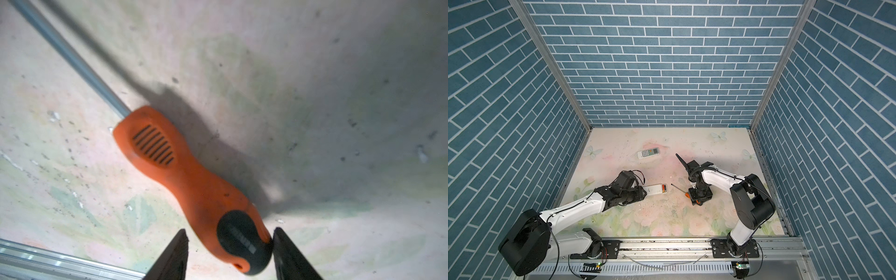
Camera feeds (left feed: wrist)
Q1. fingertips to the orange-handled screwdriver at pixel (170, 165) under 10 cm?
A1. yes

